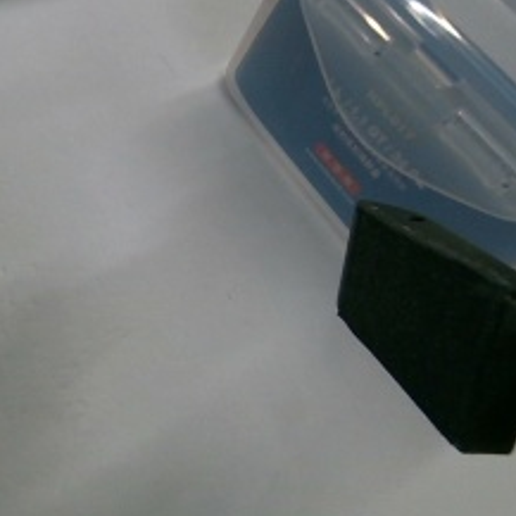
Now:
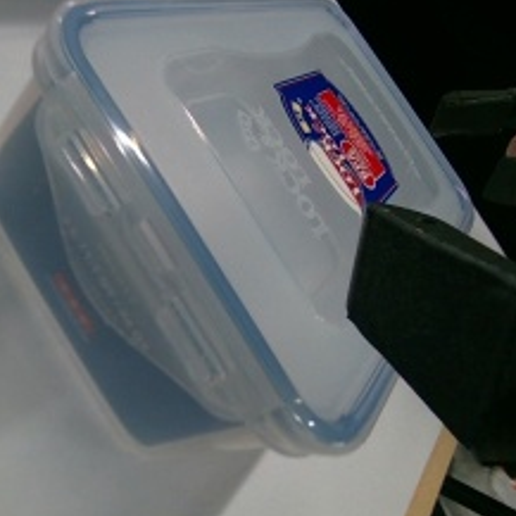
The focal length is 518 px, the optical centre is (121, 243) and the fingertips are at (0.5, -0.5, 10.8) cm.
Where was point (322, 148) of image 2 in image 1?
out of view
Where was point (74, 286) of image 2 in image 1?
[339, 149]
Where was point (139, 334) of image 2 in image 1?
[415, 171]
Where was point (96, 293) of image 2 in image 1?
[366, 144]
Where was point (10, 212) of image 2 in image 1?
[265, 101]
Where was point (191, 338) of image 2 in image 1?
[480, 147]
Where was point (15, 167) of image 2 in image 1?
[270, 54]
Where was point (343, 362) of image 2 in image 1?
out of view
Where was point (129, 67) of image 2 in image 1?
out of view
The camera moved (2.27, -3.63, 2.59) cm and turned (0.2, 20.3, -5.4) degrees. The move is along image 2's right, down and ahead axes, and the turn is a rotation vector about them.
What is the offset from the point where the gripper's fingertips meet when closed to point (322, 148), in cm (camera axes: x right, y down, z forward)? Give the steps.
In image 1: out of view, so can't triangulate
Depth ≈ 16.7 cm
Right of the camera = (x - centre x) · depth / focal length = (322 - 121) · 16.7 / 518 = 6.5 cm
Down from the camera = (y - centre y) · depth / focal length = (148 - 243) · 16.7 / 518 = -3.1 cm
From the fingertips = (right, down, depth) - fingertips = (6.5, -3.1, 16.7) - (0.5, -0.5, 10.8) = (6.0, -2.6, 5.9) cm
Would closing now pinch that exact spot? no
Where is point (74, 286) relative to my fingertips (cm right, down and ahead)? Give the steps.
In image 1: (339, 149)
Lens distortion: small
Without the rotation = (339, 149) rotated by (-0.2, -20.3, 5.4) degrees = (151, 169)
Shift in y = 169 - 286 = -117 px
Pixels from centre = 169 - 243 = -74 px
Depth = (focal length · move down - pixels from centre · move ahead) / shift = (518 · (-3.63) - (-74) · 2.59) / (-117) = (-1880.34 - (-191.66)) / (-117) = -1688.68 / (-117) = 14.4 cm
Right of the camera = (x - centre x) · depth / focal length = (74 - 121) · 14.4 / 518 = -1.3 cm
Down from the camera = (y - centre y) · depth / focal length = (286 - 243) · 14.4 / 518 = 1.2 cm
From the fingertips = (right, down, depth) - fingertips = (-1.3, 1.2, 14.4) - (0.5, -0.5, 10.8) = (-1.8, 1.7, 3.6) cm
Would closing now pinch that exact spot? no
